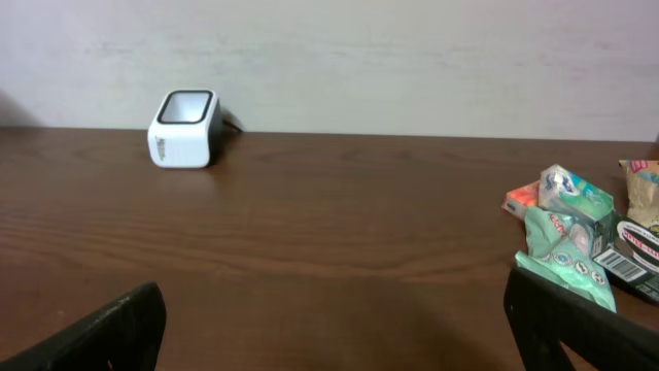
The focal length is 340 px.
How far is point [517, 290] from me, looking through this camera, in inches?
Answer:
Point [517, 290] is at a depth of 3.5 in.
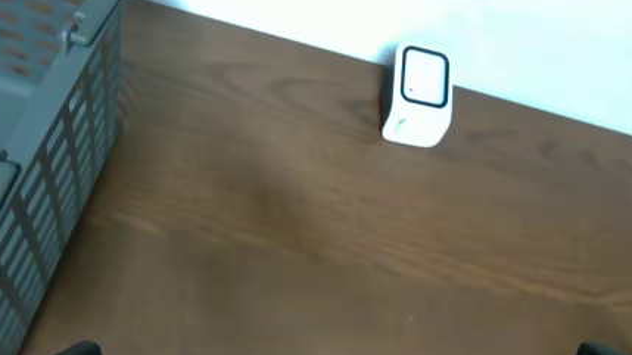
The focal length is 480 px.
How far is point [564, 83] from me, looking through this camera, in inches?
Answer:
Point [564, 83] is at a depth of 29.8 in.
